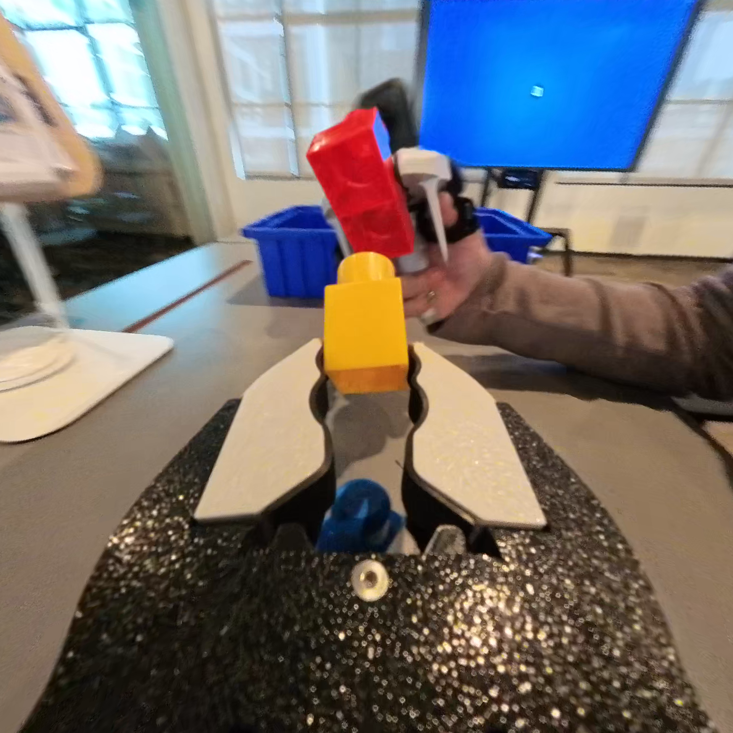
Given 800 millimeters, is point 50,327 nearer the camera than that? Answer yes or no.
yes
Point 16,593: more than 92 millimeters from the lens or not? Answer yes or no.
yes
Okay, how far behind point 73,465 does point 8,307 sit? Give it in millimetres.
2019
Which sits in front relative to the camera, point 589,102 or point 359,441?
point 359,441
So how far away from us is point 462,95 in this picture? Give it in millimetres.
2184
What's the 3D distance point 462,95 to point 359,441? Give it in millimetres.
2862
